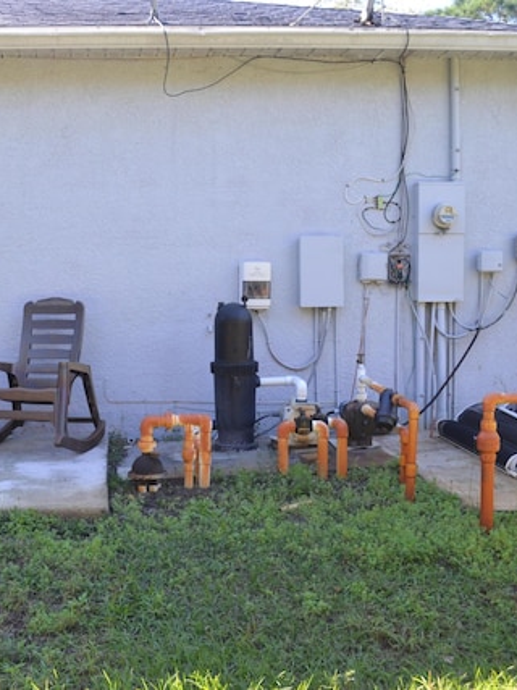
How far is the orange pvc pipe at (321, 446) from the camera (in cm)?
457.8
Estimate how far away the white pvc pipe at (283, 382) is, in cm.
502.1
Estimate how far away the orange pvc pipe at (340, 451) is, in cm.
457.0
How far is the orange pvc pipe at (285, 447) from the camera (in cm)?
470.7
